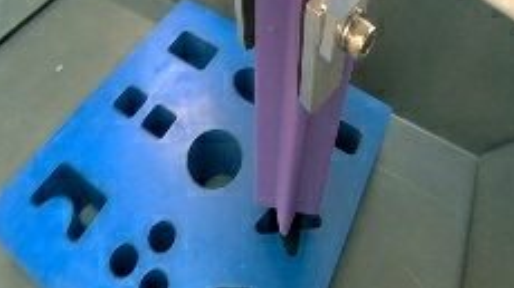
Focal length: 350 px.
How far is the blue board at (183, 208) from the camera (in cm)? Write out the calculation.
True span ~ 22.7 cm
Edge pixels: (53, 138), (327, 286)
Span in the image = sqrt((327 - 53)**2 + (286 - 138)**2) = 311 px
Distance from the camera = focal length * true span / span in the image = 350 * 22.7 / 311 = 25.5 cm
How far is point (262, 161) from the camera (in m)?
0.199
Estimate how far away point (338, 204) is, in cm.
25.3
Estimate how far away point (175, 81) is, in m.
0.309
